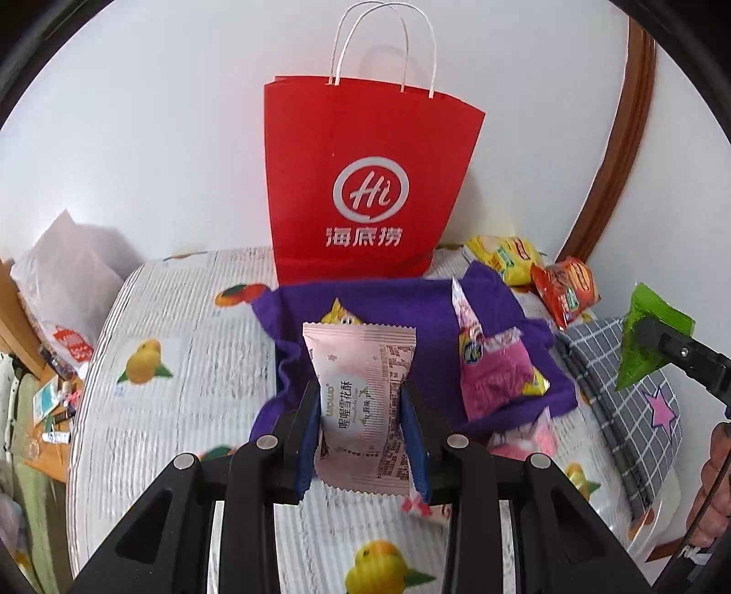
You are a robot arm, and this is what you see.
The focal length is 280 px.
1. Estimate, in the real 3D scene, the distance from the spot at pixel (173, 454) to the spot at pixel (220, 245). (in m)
It comes to 0.345 m.
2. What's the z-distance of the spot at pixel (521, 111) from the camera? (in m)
0.322 m from the camera.
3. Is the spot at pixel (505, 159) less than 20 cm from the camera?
nope
